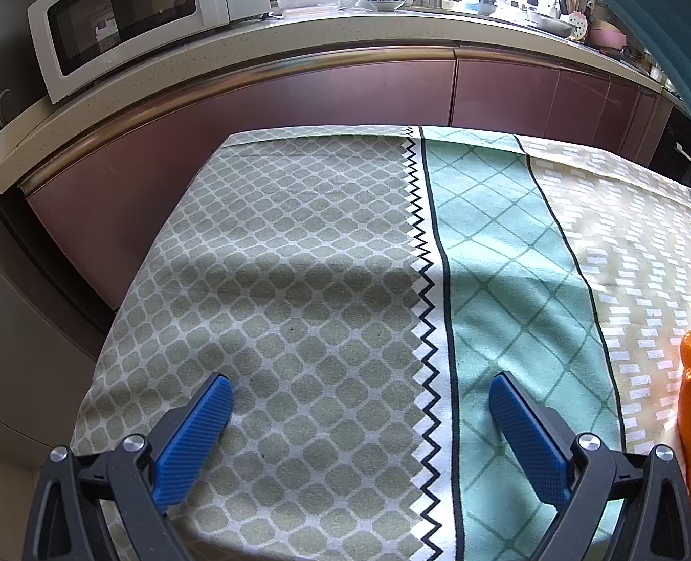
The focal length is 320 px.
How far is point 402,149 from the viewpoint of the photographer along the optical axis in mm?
212

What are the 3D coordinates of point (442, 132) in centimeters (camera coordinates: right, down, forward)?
(7.6, -11.8, 22.2)

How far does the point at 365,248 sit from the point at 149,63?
0.397 meters

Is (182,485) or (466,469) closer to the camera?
(182,485)

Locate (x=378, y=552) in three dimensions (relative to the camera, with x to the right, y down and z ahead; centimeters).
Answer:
(0.9, 8.6, 7.2)

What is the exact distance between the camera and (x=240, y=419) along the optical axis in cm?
10.7

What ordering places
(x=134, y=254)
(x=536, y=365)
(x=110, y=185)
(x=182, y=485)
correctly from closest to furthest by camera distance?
(x=182, y=485)
(x=536, y=365)
(x=110, y=185)
(x=134, y=254)

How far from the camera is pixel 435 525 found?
0.078 meters

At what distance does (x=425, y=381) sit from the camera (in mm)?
113

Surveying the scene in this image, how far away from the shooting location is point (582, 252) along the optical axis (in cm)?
15.0

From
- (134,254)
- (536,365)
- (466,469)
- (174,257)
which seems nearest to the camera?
(466,469)

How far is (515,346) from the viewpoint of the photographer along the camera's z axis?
0.119 m

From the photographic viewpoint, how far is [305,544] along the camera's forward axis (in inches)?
2.95

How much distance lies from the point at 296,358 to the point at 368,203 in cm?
9.9

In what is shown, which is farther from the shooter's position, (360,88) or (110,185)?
(360,88)

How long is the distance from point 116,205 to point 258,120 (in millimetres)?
244

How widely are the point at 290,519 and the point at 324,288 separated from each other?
0.097m

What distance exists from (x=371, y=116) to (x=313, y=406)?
463mm

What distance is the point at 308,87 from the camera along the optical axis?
14.83 inches

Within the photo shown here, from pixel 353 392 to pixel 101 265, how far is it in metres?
0.528

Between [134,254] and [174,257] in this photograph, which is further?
[134,254]

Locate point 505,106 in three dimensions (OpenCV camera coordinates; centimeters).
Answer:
(33.1, -37.0, 52.8)

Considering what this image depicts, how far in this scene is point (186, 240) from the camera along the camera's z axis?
0.167 meters
